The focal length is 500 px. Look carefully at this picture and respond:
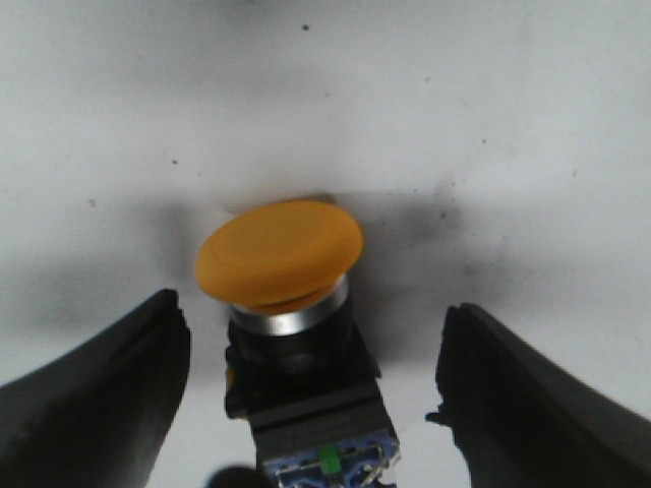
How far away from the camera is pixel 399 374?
0.15 meters

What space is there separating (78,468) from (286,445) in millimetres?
58

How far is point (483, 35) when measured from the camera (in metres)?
0.12

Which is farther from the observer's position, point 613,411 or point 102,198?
point 102,198

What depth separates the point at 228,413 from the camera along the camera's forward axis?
0.12 meters

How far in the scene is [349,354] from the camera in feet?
0.42

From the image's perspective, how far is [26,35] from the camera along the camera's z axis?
108 millimetres

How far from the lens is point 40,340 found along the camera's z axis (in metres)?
0.13

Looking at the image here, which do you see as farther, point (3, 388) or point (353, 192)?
point (353, 192)

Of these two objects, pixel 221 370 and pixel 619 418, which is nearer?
pixel 619 418

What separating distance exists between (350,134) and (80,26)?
6.5cm

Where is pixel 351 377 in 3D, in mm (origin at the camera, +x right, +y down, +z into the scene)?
(6, 39, 124)

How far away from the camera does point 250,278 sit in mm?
106

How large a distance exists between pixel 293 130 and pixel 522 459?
8.4cm

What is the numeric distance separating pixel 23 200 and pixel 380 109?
0.09 metres

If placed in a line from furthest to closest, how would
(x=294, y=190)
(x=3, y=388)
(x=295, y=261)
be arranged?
(x=294, y=190)
(x=295, y=261)
(x=3, y=388)

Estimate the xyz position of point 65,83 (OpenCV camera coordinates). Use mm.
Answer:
(-58, -31, 112)

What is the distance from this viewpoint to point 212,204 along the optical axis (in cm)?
12.7

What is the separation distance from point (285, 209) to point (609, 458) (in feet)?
0.27

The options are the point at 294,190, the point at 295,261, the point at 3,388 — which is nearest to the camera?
the point at 3,388

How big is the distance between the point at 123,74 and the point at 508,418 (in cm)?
10.6

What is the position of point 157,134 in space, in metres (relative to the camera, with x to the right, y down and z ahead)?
(-0.040, -0.021, 0.119)

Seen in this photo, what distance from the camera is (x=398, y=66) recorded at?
122 millimetres
